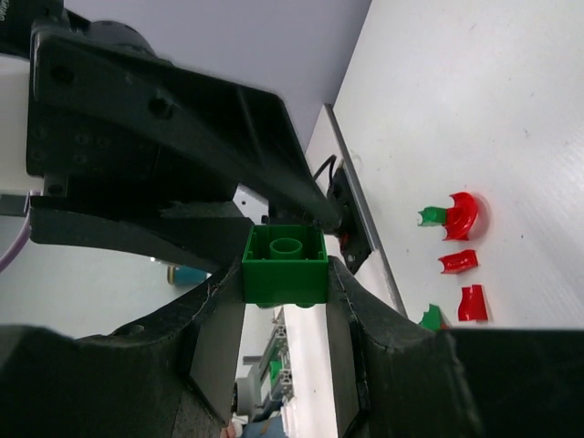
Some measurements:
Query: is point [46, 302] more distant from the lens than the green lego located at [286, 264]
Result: Yes.
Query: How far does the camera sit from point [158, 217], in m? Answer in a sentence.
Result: In camera coordinates, point [158, 217] has a depth of 0.170 m.
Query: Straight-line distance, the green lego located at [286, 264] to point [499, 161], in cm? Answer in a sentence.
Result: Measured point to point, the green lego located at [286, 264] and point [499, 161] are 27.0 cm apart.
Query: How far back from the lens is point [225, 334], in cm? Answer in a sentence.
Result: Relative to the camera, point [225, 334] sits at a depth of 9.9 cm.
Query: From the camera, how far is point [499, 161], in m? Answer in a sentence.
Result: Measured from the camera, point [499, 161] is 0.317 m away.
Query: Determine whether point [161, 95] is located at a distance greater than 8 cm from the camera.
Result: Yes.
